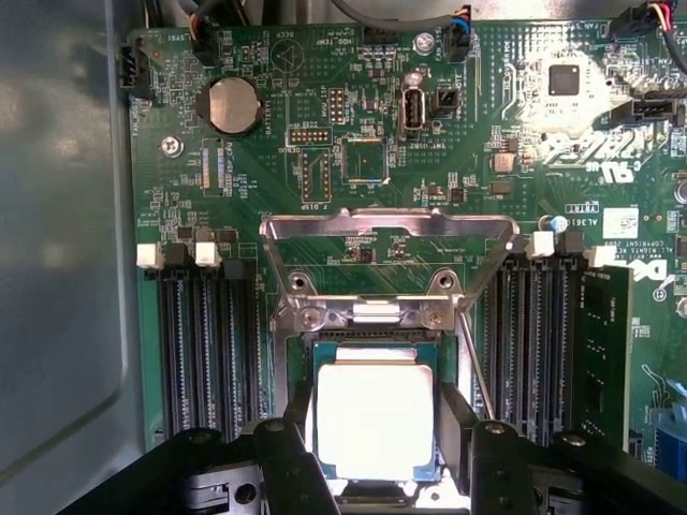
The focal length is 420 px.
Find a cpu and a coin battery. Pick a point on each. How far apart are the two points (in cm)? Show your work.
Cpu: pixel (373, 420), depth ≈ 14.4 cm
Coin battery: pixel (233, 106), depth ≈ 15.4 cm
Difference across the image ≈ 12.2 cm
Depth difference = 15.4 - 14.4 = 1.0 cm
Distance = √(difference across the image² + depth difference²) = √(12.2² + 1.0²) = 12.2 cm
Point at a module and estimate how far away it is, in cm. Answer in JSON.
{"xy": [600, 354], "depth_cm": 14.3}
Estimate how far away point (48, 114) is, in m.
0.121
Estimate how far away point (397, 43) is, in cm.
15.6
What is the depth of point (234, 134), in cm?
15.6
